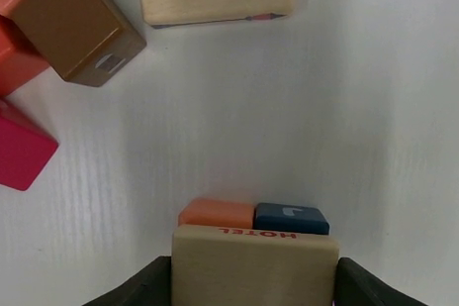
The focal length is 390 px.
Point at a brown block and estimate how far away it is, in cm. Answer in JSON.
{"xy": [228, 269], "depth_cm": 13.9}
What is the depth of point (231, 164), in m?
0.177
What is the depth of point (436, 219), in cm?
18.2
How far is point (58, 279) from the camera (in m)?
0.190
